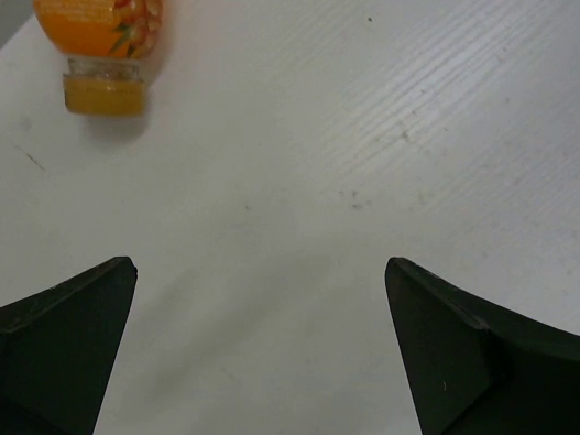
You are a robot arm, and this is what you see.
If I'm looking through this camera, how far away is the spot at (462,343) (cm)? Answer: 9.1 centimetres
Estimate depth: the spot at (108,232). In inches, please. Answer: 9.8 inches
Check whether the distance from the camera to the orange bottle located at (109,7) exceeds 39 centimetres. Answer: no
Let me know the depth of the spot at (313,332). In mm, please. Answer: 235 millimetres
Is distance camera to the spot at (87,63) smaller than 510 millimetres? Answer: yes
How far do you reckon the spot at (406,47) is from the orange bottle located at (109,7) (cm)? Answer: 14.6 centimetres
